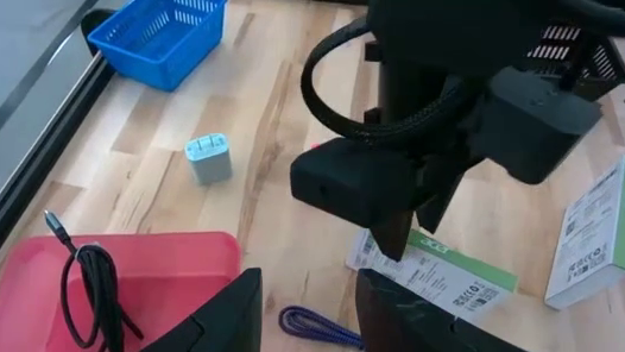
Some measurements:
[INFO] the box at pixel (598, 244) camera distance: 29.3 cm
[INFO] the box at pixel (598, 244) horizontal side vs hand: right
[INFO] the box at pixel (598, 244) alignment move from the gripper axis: right: 23.8 cm, down: 6.4 cm
